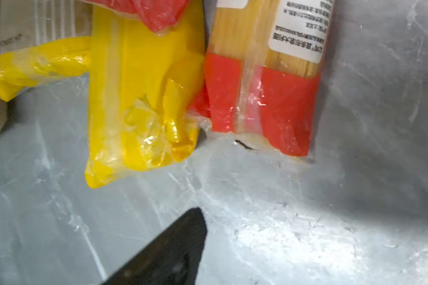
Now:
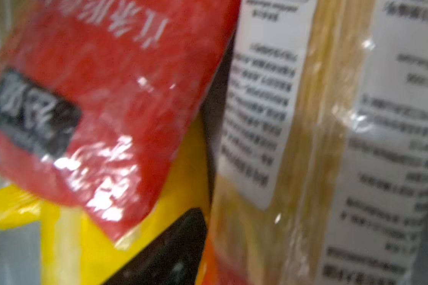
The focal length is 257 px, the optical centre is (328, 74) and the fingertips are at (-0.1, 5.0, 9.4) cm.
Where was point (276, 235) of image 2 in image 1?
[249, 21]
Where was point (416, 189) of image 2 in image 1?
out of view
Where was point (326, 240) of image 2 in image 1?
[275, 20]
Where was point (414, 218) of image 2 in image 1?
[320, 10]
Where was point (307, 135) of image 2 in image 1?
out of view
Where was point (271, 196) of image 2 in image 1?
[247, 0]
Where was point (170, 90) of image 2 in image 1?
out of view
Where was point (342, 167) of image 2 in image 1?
out of view
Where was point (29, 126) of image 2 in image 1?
out of view
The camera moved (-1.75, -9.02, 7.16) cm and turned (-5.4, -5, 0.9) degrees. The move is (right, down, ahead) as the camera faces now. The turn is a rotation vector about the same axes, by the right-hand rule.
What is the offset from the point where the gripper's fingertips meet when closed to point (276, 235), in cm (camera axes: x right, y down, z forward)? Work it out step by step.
In image 1: (249, 21)
Lens distortion: small
Without the rotation = (249, 21) rotated by (5.4, 5, -0.9) degrees = (270, -2)
Shift in y = -2 - 235 = -237 px
Pixels from centre = -2 - 74 = -76 px
Depth = (focal length * move down - pixels from centre * move ahead) / shift = (257 * (-9.02) - (-76) * 7.16) / (-237) = (-2318.14 - (-544.16)) / (-237) = -1773.98 / (-237) = 7.5 cm
Right of the camera ~ -1.5 cm
Down from the camera ~ 4.4 cm
Offset = (right, down, depth) - fingertips = (-1.5, 4.4, 7.5) - (-0.1, 5.0, 9.4) = (-1.4, -0.6, -1.9) cm
Would the fingertips close on that exact spot? maybe
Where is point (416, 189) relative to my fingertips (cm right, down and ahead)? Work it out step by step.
In image 1: out of view, so can't triangulate
Depth by eye ~ 7.5 cm
Right of the camera ~ 2.6 cm
Down from the camera ~ 3.1 cm
Offset = (right, down, depth) - fingertips = (2.6, 3.1, 7.5) - (-0.1, 5.0, 9.4) = (2.7, -1.9, -1.9) cm
Would the fingertips close on that exact spot? no
